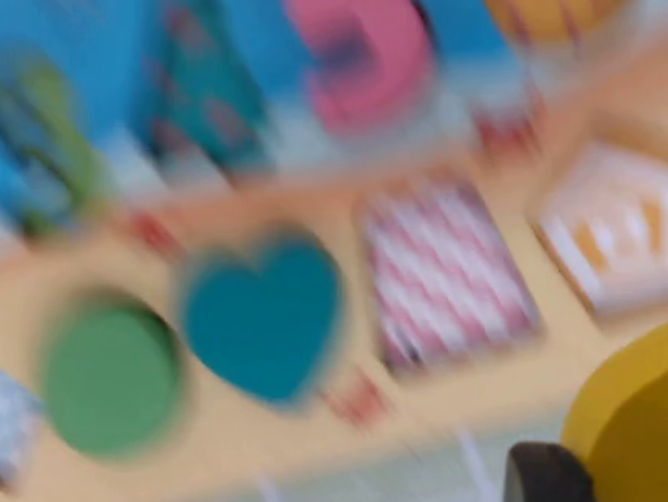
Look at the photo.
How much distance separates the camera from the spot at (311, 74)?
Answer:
It's about 19.6 centimeters away.
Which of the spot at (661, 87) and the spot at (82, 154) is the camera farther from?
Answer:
The spot at (82, 154) is more distant.
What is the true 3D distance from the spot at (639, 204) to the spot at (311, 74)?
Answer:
roughly 7.1 centimeters
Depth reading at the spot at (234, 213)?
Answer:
It's roughly 20.4 centimeters from the lens.
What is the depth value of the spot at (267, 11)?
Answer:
It's roughly 19.6 centimeters from the lens.
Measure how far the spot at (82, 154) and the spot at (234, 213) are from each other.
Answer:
About 3.8 centimeters apart.
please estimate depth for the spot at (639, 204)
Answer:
Maybe 18.2 centimeters.
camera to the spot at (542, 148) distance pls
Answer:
The spot at (542, 148) sits about 18.6 centimeters away.
